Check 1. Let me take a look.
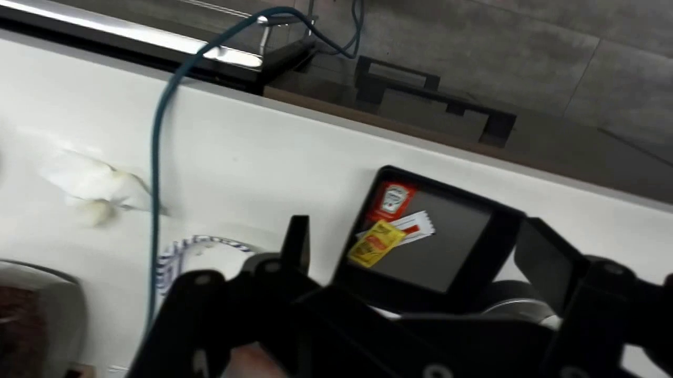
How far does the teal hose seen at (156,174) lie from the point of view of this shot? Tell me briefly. Roughly 17.1 inches.
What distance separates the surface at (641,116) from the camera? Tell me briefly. Looks like 48.3 inches.
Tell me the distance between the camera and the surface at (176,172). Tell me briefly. About 18.0 inches.
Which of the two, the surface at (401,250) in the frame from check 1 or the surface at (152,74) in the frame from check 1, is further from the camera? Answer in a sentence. The surface at (401,250) in the frame from check 1, it's more distant.
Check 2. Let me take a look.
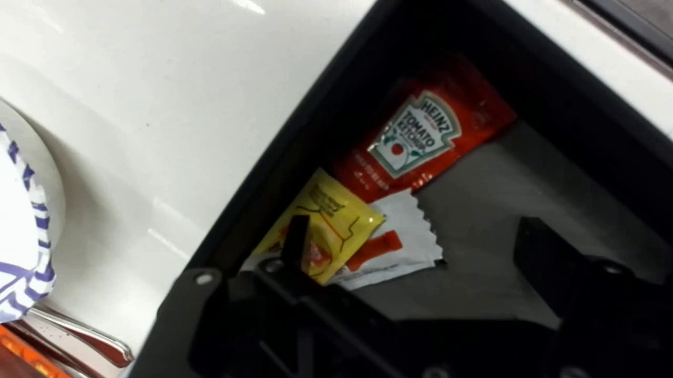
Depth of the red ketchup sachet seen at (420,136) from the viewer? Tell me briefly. Approximately 6.1 inches.
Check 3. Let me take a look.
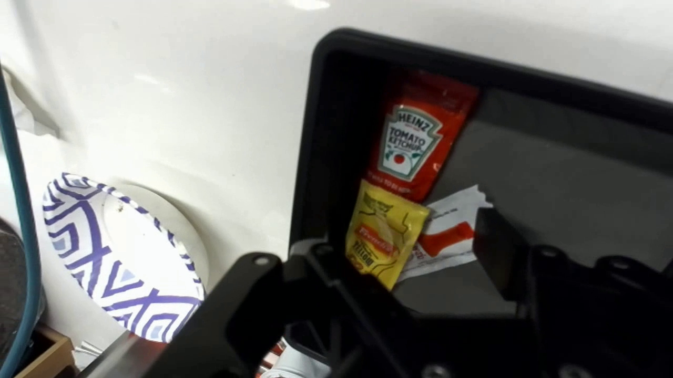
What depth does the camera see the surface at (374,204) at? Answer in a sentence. It's roughly 7.7 inches from the lens.
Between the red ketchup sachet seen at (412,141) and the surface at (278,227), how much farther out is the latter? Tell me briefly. 3.0 inches behind.
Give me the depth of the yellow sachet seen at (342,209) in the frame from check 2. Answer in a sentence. It's about 6.5 inches away.
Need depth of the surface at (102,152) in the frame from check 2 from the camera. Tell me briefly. Around 7.9 inches.
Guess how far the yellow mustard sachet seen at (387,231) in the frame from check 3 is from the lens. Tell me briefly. Somewhere near 7.9 inches.
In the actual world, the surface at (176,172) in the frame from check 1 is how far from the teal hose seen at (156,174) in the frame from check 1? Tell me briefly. Best guess: 1.1 inches.
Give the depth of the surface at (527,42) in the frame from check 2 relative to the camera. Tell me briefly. Roughly 4.3 inches.
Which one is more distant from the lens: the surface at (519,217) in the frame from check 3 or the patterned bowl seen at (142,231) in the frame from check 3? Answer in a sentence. The more distant is the patterned bowl seen at (142,231) in the frame from check 3.
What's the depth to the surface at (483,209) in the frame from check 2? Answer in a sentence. The surface at (483,209) in the frame from check 2 sits about 6.5 inches away.
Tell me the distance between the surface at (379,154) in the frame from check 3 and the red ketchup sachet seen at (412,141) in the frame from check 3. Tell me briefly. Estimated: 0.7 inches.
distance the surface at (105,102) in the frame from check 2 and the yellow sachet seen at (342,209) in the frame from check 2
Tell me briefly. roughly 5.1 inches
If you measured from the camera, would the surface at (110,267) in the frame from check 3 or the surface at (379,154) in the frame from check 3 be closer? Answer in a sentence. That's the surface at (379,154) in the frame from check 3.
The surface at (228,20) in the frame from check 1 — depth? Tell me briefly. About 22.0 inches.
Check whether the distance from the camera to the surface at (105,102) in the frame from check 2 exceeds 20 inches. No.
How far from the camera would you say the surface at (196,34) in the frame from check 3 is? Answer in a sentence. That's 8.0 inches.
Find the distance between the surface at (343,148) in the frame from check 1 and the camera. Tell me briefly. Depth: 17.1 inches.
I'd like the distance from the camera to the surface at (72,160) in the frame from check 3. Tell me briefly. Depth: 11.9 inches.
